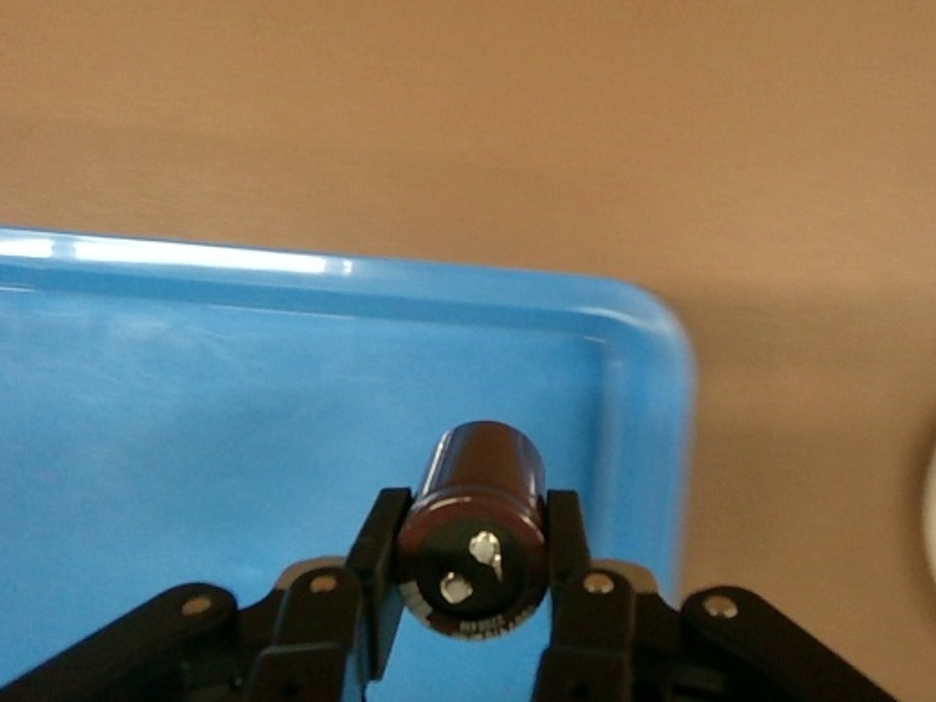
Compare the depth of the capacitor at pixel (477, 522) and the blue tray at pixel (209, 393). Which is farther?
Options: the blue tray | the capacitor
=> the blue tray
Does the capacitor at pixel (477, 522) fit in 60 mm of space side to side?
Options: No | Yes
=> Yes
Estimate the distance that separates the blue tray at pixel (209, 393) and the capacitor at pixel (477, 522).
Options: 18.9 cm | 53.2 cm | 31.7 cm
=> 18.9 cm
